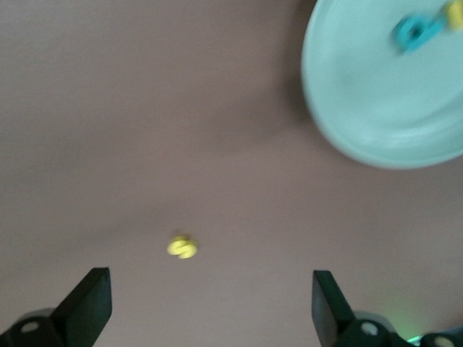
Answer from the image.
In this wrist-cam shot, is the blue plate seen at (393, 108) on the left or the right side of the fingers? Right
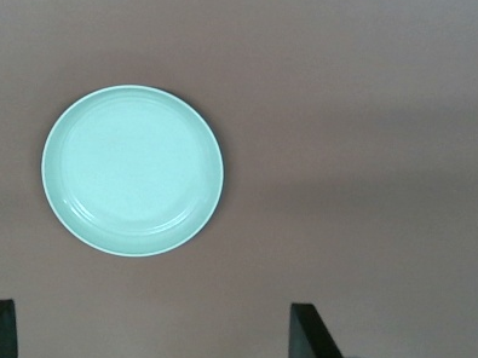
In this wrist-cam shot, is the blue plate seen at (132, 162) on the left or the right side of the fingers? Left
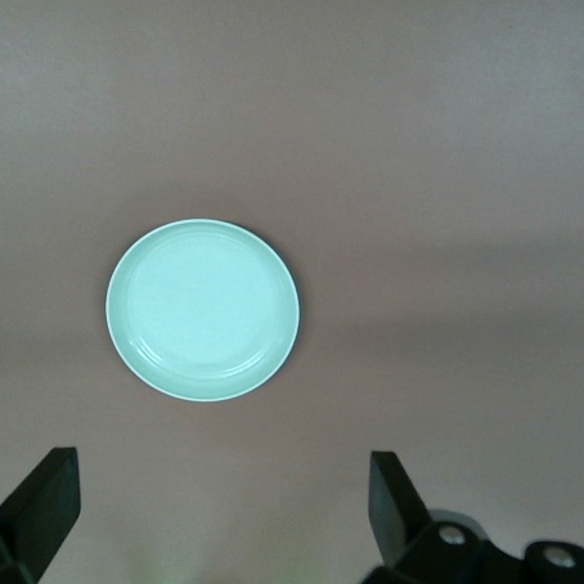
In this wrist-cam shot, is the blue plate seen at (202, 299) on the left or the right side of the fingers? Left
